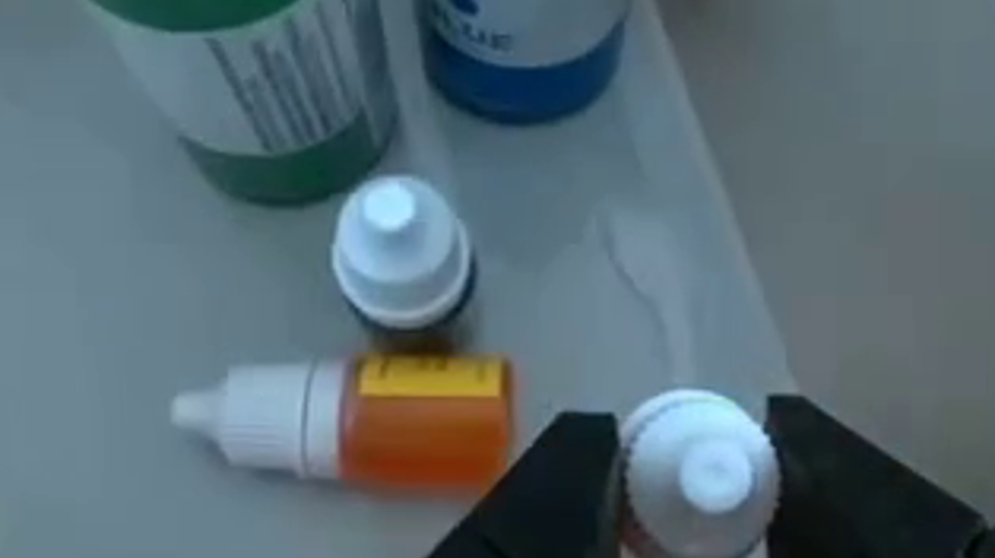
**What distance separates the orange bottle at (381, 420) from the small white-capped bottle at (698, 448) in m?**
0.064

